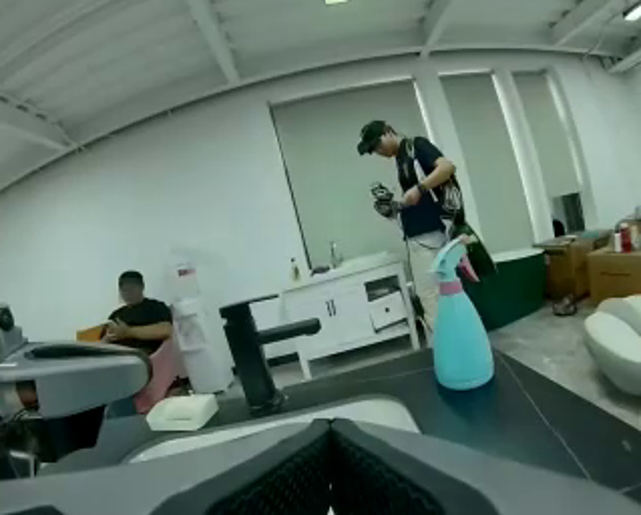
Between the spot at column 386, row 334 and the spot at column 505, row 69, the one that comes first in depth is the spot at column 386, row 334.
Between the spot at column 567, row 81 and the spot at column 517, row 399, the one that comes first in depth is the spot at column 517, row 399.
Between the spot at column 159, row 55 and the spot at column 117, row 176, the one that comes first in depth is the spot at column 159, row 55.
The range from the camera to the spot at column 336, row 230 is 2.95 m.
The straight-line distance between the spot at column 567, row 81 and the spot at column 159, row 55 is 4.52 m.
